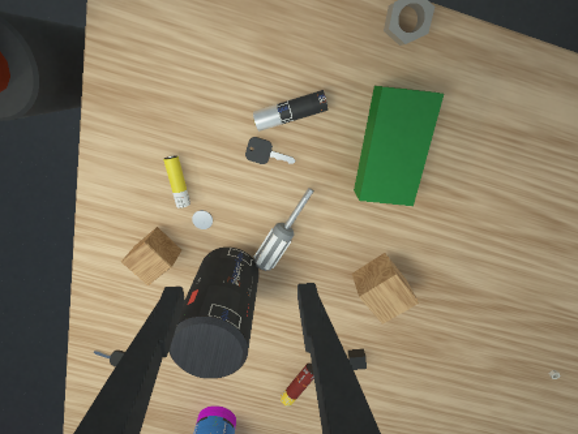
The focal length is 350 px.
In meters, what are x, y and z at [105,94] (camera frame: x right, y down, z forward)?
(-0.169, -0.113, 0.313)

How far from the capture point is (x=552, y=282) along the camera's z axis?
1.291 ft

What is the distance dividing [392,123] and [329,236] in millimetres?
133

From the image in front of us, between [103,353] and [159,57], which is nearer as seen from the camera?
[159,57]

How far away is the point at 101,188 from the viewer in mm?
349

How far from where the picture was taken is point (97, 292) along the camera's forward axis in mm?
399

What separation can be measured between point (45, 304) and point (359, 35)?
1.708m

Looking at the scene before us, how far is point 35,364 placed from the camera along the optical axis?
1.607 m

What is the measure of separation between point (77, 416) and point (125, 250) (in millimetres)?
295

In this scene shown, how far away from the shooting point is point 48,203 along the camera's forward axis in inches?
50.62

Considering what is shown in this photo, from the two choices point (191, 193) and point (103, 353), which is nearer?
point (191, 193)

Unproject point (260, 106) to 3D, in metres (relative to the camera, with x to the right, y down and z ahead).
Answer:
(-0.027, -0.102, 0.318)

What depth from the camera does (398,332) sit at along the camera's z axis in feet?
1.385

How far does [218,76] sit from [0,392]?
2.196 meters

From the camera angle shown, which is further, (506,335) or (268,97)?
(506,335)

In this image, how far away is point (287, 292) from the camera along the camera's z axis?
1.309 feet

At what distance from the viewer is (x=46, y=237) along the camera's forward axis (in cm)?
134.2

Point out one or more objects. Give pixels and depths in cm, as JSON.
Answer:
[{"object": "key", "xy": [264, 151], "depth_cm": 33.1}, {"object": "battery", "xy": [290, 111], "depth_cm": 30.2}, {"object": "cube", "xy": [152, 256], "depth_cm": 33.8}, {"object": "coin", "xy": [202, 219], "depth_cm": 36.0}, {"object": "block", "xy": [395, 145], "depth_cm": 30.3}, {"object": "screwdriver", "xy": [279, 237], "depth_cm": 34.6}]
